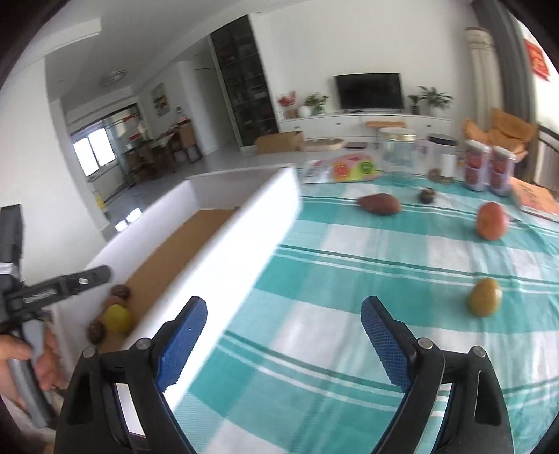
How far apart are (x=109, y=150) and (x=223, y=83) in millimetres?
3305

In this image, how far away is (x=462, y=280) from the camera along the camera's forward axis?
8.23 inches

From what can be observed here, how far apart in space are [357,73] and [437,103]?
1.092 metres

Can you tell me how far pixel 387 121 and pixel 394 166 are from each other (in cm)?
227.4

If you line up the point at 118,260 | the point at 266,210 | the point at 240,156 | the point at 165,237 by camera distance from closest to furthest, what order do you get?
1. the point at 266,210
2. the point at 118,260
3. the point at 165,237
4. the point at 240,156

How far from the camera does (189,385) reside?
188 mm

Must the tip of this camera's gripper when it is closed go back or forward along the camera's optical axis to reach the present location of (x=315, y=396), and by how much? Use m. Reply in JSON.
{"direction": "forward", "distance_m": 0.033}

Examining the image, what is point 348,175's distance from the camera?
49.7 centimetres

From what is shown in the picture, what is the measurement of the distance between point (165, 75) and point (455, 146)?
510.2 centimetres

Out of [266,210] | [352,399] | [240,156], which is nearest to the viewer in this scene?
[352,399]

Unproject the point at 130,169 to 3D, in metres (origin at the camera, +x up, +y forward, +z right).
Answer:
(1.660, 3.901, -3.556)

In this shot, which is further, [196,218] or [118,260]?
[196,218]

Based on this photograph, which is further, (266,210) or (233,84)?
(233,84)

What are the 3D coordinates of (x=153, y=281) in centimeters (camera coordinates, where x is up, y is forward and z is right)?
(-7.7, 34.5, -24.0)

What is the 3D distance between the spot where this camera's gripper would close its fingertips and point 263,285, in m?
0.168

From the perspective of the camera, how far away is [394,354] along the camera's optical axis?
0.066m

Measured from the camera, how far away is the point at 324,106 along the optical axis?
8.279 feet

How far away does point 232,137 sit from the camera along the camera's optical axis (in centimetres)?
434.3

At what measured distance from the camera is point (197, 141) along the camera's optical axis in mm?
3829

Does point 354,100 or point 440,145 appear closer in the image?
point 440,145

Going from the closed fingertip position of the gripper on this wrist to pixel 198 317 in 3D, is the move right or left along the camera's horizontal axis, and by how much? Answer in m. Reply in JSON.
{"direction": "left", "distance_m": 0.042}

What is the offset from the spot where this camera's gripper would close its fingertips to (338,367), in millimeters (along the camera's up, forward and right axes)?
(-90, 52, 54)

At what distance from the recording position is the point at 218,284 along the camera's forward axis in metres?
0.238

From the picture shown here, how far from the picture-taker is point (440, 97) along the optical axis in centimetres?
162.4

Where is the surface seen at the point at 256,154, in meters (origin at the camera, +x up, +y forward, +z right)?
(1.262, 2.995, -0.382)

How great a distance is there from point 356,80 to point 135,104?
16.933ft

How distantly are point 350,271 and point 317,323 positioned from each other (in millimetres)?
89
